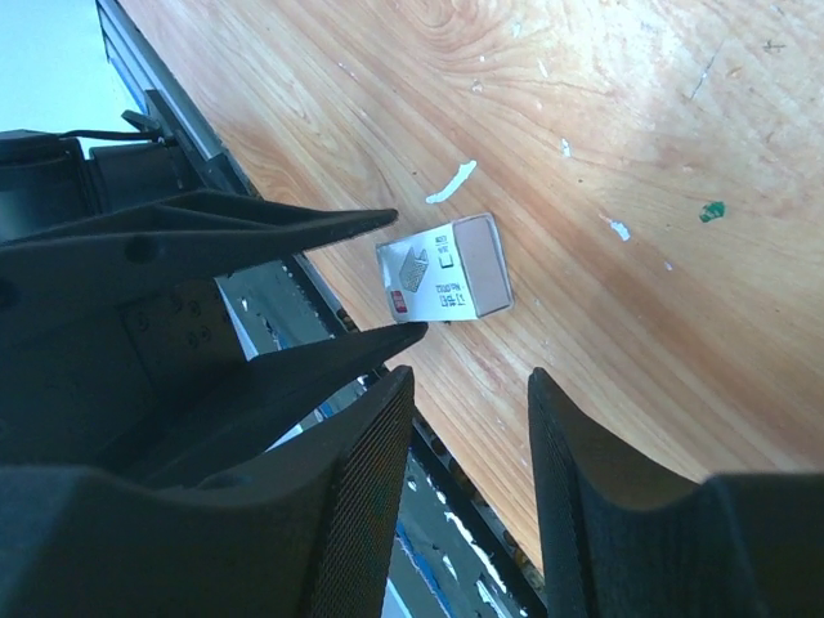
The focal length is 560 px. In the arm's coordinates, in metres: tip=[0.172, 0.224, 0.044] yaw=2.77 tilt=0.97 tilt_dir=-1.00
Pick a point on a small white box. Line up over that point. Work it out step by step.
Small white box: pixel (446, 273)
Where the gripper would land: (554, 345)
Gap right in the image ~ -0.032 m
Gap up in the image ~ 0.020 m
Image right, in the arm's axes = (cos(yaw), sin(yaw)) = (cos(2.77), sin(2.77)) = (-0.932, 0.363)
Image up, in the arm's axes = (-sin(yaw), cos(yaw)) = (-0.363, -0.932)
Move = gap right * image right + gap up * image up = -0.032 * (-0.932, 0.363) + 0.020 * (-0.363, -0.932) = (0.023, -0.030) m
New position = tip + move = (0.172, 0.224) + (0.023, -0.030) = (0.195, 0.194) m
Length of the move = sqrt(0.023**2 + (-0.030)**2) = 0.038 m
Lined up to begin with (within 0.02 m)? 0.038 >= 0.02, so no
